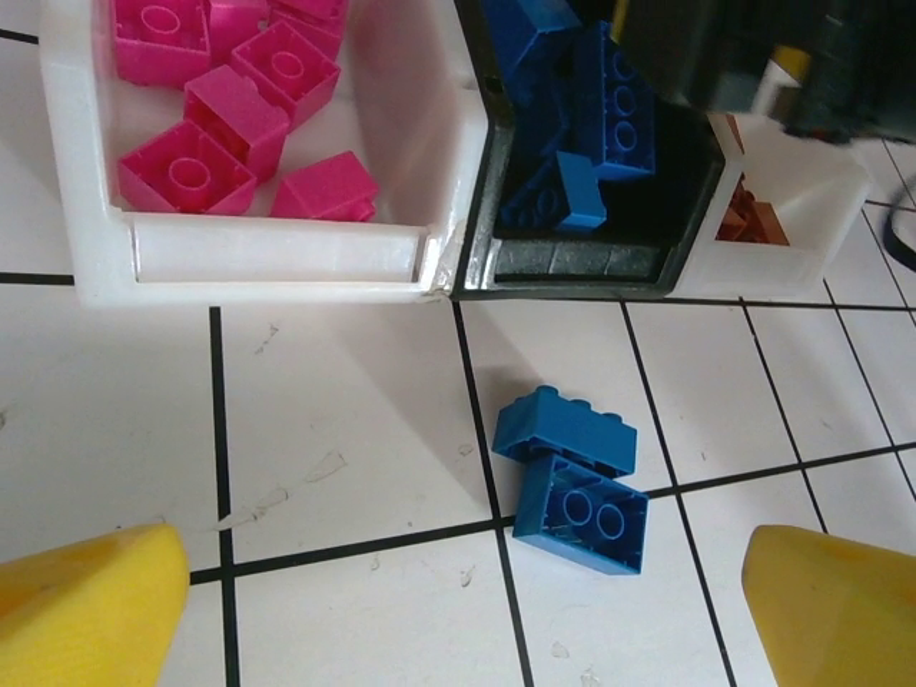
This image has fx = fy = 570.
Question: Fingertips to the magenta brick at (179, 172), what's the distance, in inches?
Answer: 6.6 inches

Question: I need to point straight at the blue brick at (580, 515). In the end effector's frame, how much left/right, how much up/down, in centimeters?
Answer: Right by 4.6 centimeters, then down by 8.2 centimeters

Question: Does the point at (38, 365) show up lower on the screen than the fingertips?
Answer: No

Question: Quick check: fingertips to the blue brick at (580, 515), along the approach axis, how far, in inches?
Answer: 3.8 inches

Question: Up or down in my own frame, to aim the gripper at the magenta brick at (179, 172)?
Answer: Up

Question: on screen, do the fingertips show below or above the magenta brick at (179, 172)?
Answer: Below

